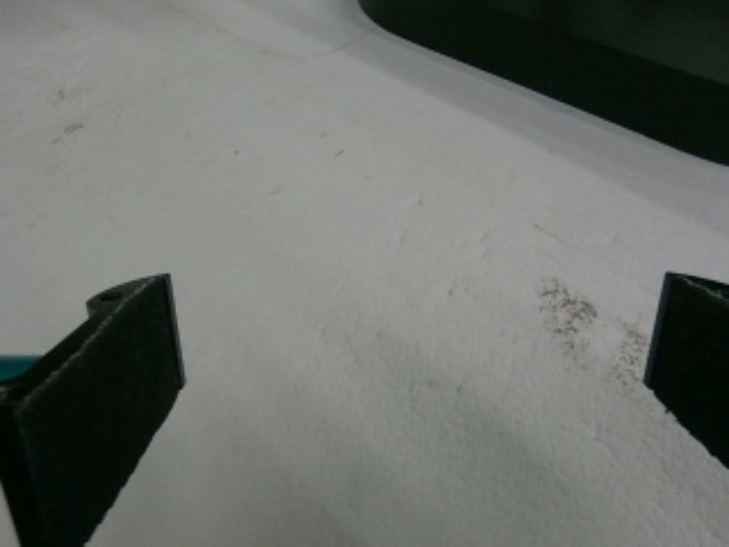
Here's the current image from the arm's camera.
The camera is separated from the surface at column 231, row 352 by 0.152 meters.
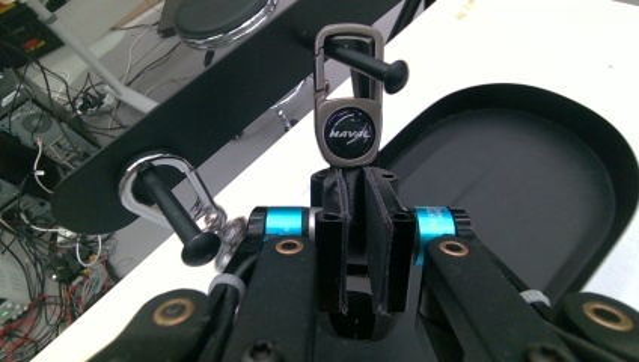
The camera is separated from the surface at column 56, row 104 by 1.380 meters.
